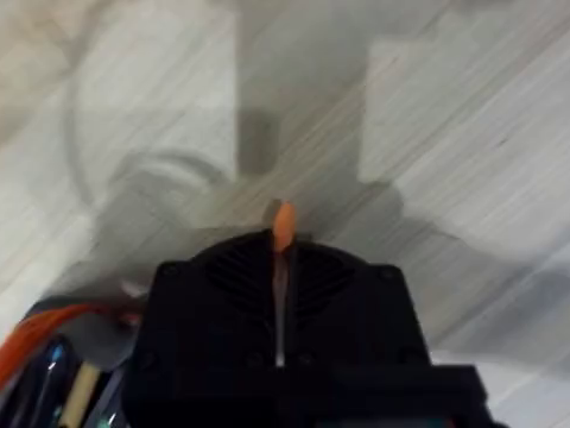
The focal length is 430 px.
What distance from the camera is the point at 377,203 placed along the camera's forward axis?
21.8 centimetres

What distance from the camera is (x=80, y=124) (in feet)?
0.647

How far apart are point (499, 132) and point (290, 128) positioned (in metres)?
0.100

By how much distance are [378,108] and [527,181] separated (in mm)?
85

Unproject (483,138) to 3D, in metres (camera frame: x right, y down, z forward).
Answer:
(0.095, -0.036, 0.210)

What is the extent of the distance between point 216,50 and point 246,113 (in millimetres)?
30

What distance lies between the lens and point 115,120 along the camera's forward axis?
0.198 m

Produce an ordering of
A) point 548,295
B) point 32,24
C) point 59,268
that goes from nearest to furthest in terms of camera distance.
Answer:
1. point 32,24
2. point 59,268
3. point 548,295

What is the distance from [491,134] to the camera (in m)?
0.210

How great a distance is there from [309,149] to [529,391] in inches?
7.70

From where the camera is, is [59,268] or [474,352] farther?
[474,352]

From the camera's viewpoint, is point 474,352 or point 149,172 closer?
point 149,172

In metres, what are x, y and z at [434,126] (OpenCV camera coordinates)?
(0.071, -0.042, 0.207)

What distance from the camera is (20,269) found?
0.713 feet

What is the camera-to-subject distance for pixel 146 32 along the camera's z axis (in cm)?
18.7

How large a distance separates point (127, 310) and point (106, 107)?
0.102 m

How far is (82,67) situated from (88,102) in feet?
0.051

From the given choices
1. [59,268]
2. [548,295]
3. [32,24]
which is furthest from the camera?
[548,295]

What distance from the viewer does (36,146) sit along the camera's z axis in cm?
19.9

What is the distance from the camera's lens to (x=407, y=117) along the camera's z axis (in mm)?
205

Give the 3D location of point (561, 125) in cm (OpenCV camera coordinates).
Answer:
(13.3, -4.3, 21.1)

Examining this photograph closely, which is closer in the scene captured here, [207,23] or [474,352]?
[207,23]

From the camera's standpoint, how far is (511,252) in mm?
230
